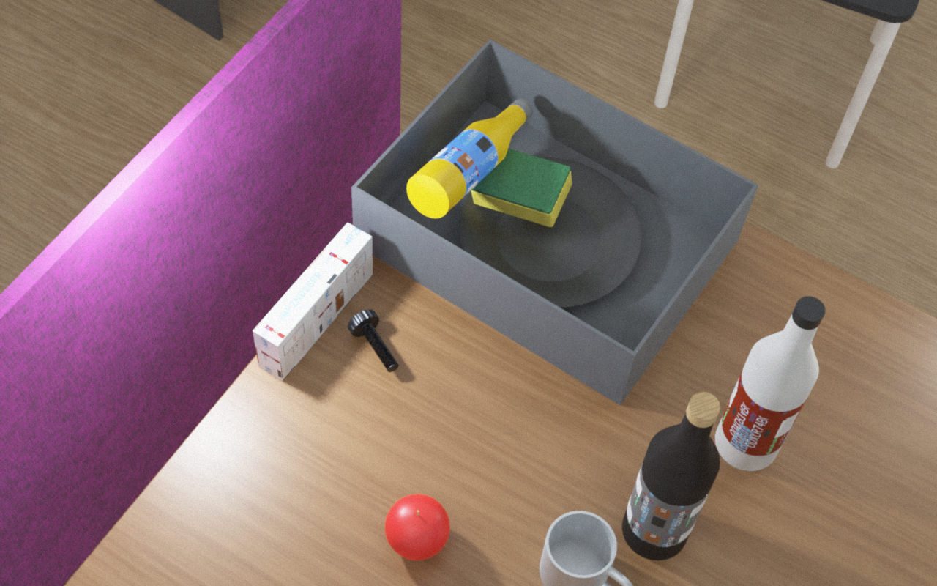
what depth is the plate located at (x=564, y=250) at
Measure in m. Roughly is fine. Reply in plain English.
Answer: Its depth is about 1.8 meters.
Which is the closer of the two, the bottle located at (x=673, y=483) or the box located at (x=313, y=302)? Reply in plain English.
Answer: The bottle sits closer.
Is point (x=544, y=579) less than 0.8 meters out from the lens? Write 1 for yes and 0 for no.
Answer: 0
